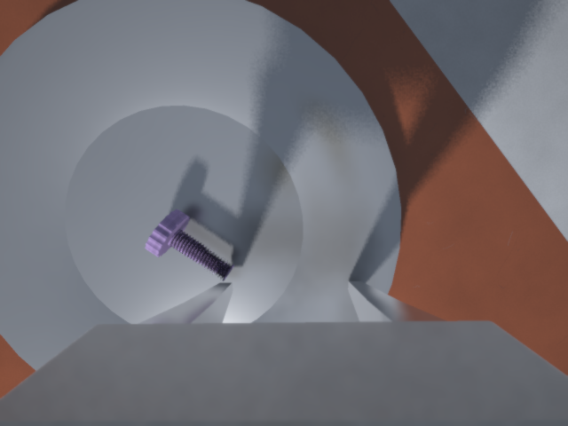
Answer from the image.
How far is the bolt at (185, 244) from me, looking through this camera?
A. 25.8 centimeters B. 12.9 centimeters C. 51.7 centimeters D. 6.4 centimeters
B

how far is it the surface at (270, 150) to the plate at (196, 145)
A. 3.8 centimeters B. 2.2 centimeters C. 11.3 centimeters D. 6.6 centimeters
A

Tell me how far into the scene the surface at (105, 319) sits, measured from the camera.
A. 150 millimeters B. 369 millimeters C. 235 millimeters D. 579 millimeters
A

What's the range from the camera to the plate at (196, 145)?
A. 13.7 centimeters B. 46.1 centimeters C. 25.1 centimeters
A

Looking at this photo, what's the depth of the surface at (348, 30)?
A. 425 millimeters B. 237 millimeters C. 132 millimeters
C

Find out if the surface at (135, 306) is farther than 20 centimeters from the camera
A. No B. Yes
A

